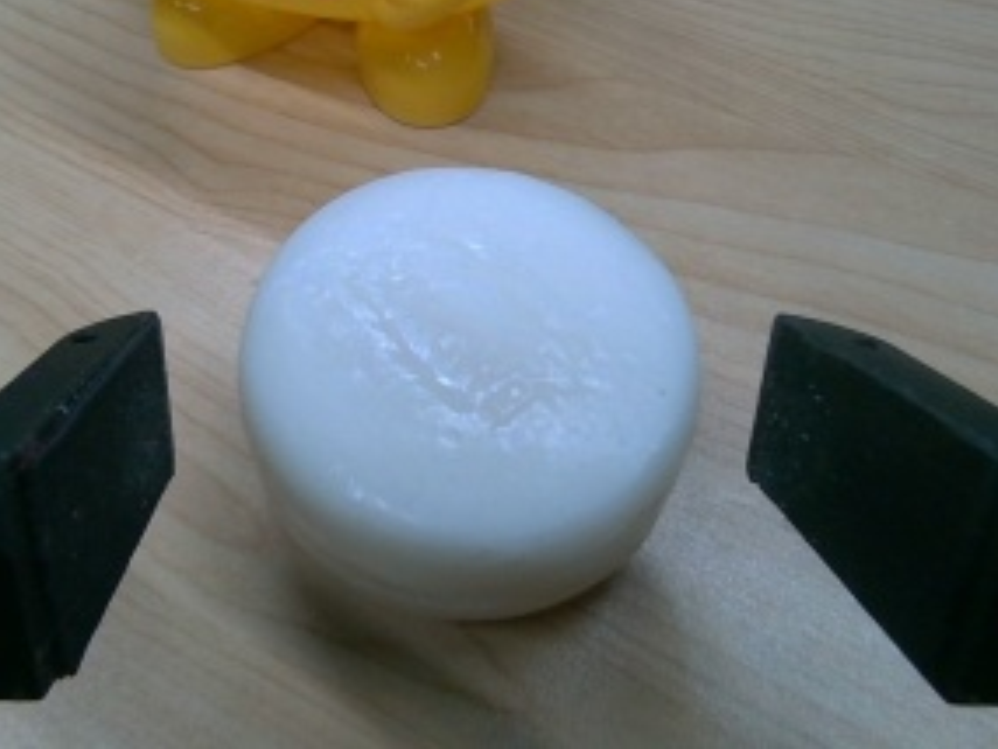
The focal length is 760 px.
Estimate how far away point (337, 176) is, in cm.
16.8
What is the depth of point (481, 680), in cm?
11.4
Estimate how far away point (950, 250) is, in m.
0.15
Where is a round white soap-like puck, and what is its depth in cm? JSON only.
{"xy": [467, 355], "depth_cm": 10.0}
